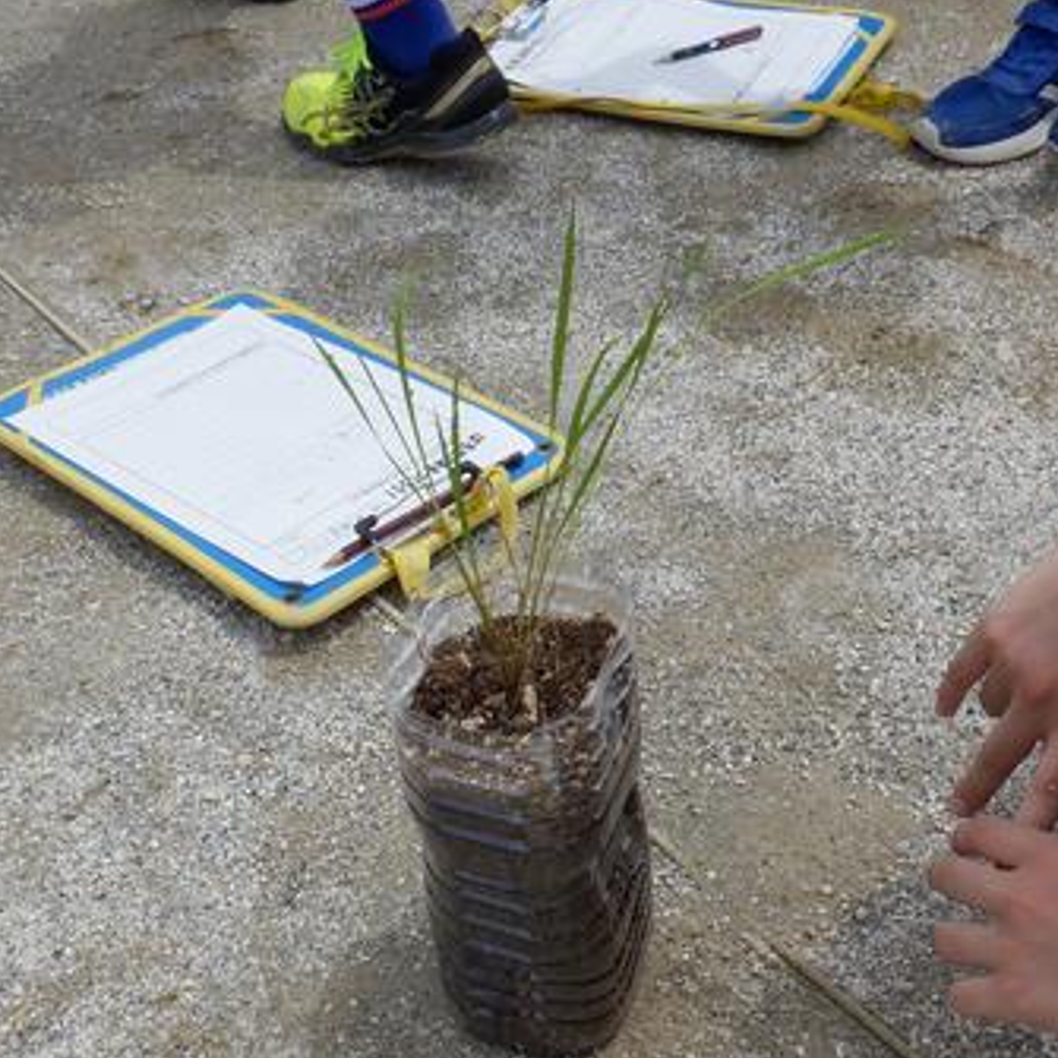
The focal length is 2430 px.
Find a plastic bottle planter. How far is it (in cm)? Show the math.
Position in the image: (532, 851)
Opposite edges: (551, 1053), (563, 585)
Size in the image = sqrt((563 - 551)^2 + (1053 - 585)^2) = 468 px
Actual size ≈ 21.0 cm
Distance = focal length * actual size / size in the image = 2430 * 21.0 / 468 = 109.0 cm
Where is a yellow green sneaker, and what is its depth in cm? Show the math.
Position in the image: (396, 105)
Opposite edges: (285, 115), (506, 93)
Size in the image = sqrt((506 - 285)^2 + (115 - 93)^2) = 222 px
Actual size ≈ 16.0 cm
Distance = focal length * actual size / size in the image = 2430 * 16.0 / 222 = 175.1 cm
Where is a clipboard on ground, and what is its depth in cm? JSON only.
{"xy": [266, 450], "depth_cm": 146.5}
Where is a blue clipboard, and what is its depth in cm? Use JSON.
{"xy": [184, 532], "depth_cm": 141.7}
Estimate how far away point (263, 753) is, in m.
1.310
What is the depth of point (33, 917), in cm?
123.9
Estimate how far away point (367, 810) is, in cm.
127.4
